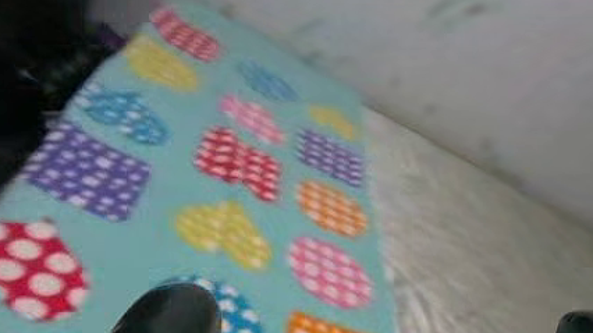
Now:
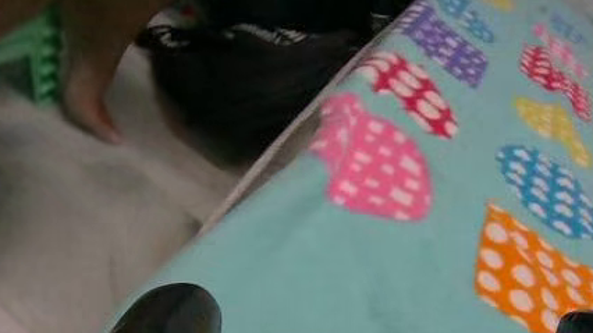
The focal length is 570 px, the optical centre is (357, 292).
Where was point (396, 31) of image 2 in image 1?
[20, 178]
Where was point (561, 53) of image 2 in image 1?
[255, 121]
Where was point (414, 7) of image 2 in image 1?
[51, 135]
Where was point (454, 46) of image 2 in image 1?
[107, 167]
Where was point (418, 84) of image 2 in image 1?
[37, 250]
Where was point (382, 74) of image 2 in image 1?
out of view
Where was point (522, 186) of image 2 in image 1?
out of view
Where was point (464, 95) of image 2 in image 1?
[108, 235]
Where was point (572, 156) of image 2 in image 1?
[244, 261]
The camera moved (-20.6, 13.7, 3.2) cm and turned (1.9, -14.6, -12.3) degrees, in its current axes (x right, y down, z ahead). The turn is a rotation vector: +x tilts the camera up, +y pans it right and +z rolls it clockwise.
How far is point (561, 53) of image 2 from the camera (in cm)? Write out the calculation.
Same point in image 1: (255, 121)
Lens distortion: small
With the camera's turn undone = (255, 121) rotated by (-1.9, 14.6, 12.3) degrees = (437, 140)
Parallax in x = 437 - 561 = -124 px
Pixels from centre = 437 - 357 = 80 px
Depth = (focal length × move right - pixels from centre × move ahead) / parallax = (570 × (-20.6) - 80 × 3.2) / (-124) = (-11742 - 256) / (-124) = -11998 / (-124) = 96.8 cm
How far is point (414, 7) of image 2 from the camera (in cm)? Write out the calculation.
Same point in image 1: (51, 135)
Lens distortion: small
With the camera's turn undone = (51, 135) rotated by (-1.9, 14.6, 12.3) degrees = (253, 127)
Parallax in x = 253 - 414 = -161 px
Pixels from centre = 253 - 357 = -104 px
Depth = (focal length × move right - pixels from centre × move ahead) / parallax = (570 × (-20.6) - (-104) × 3.2) / (-161) = (-11742 - (-332.8)) / (-161) = -11409.2 / (-161) = 70.9 cm
